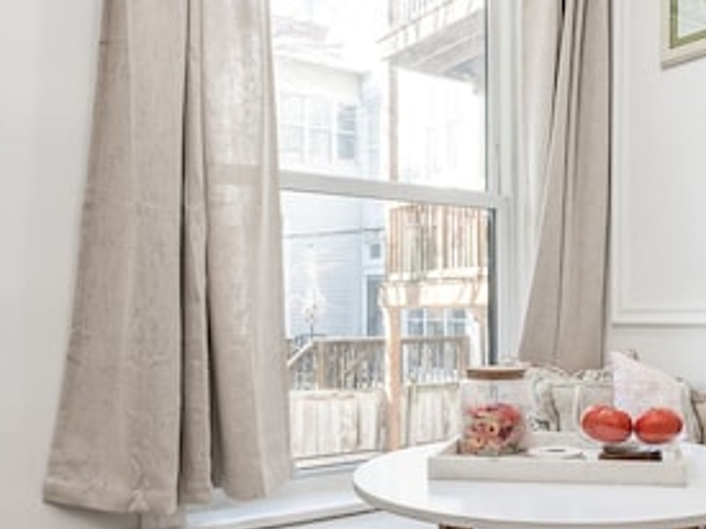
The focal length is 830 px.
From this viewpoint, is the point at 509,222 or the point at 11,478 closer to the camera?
the point at 11,478

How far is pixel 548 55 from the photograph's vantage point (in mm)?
2585

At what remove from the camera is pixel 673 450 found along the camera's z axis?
4.85ft

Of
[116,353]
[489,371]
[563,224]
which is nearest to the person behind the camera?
[489,371]

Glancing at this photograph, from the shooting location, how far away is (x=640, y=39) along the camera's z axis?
2587 millimetres

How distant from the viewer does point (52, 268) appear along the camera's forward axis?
206 cm

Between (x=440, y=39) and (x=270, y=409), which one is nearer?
(x=270, y=409)

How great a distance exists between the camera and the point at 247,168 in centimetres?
213

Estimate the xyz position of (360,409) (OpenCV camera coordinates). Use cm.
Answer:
(3, 44, 258)

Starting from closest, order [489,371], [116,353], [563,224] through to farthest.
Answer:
[489,371] < [116,353] < [563,224]

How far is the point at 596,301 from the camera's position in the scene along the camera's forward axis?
2.62m

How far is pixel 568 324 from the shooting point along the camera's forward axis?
258 cm

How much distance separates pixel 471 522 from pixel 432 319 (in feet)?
4.87

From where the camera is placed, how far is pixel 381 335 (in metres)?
2.61

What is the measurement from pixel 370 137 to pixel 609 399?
114cm

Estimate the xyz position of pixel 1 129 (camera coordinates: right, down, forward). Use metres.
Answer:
(-0.73, -0.28, 2.03)

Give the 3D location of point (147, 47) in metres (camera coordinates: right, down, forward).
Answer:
(-0.42, -0.47, 2.00)

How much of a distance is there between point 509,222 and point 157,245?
126cm

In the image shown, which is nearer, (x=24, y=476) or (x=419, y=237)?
(x=24, y=476)

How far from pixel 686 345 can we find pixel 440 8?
1367mm

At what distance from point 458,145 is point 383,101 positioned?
11.6 inches

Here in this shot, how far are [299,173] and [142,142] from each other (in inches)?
22.8

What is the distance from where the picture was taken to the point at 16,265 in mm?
2026
